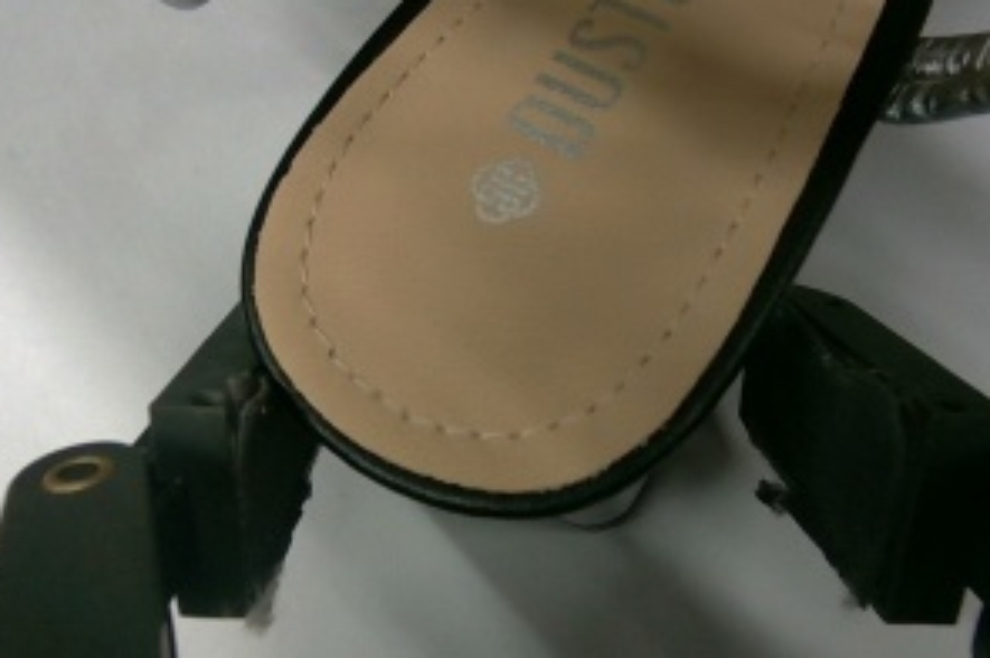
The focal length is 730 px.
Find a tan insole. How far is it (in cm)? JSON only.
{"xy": [535, 196], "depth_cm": 9.0}
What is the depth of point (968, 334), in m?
0.11
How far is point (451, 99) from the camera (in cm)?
8.1
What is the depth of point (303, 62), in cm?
14.7
